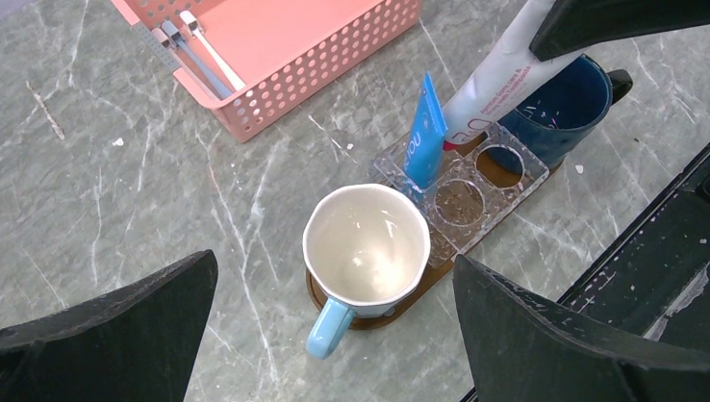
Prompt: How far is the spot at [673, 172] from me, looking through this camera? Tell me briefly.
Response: Roughly 43.8 cm.

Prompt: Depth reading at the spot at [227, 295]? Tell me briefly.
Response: Roughly 39.4 cm from the viewpoint.

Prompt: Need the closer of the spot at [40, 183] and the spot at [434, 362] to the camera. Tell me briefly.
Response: The spot at [434, 362], I think.

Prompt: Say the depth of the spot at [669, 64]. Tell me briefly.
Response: I'd say 49.3 cm.

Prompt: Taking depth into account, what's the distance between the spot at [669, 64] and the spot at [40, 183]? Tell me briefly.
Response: It comes to 72.7 cm.

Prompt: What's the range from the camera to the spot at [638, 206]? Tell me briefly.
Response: About 42.3 cm.

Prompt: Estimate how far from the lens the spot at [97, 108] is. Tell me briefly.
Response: 48.1 cm.

